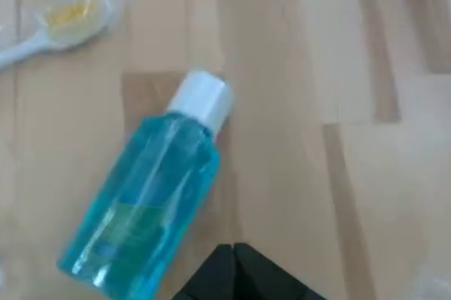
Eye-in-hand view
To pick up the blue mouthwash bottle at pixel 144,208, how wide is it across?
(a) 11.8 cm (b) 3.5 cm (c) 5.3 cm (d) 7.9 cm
(b)
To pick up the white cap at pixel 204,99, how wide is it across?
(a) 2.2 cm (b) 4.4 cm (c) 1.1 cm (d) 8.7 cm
(a)
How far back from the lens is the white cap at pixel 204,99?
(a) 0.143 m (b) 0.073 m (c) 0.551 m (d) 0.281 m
(a)
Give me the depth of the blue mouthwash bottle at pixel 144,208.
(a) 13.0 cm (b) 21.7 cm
(a)
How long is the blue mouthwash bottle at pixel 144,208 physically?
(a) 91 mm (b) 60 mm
(a)
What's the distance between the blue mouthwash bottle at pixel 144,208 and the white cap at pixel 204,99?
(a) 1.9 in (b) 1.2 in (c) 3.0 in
(a)
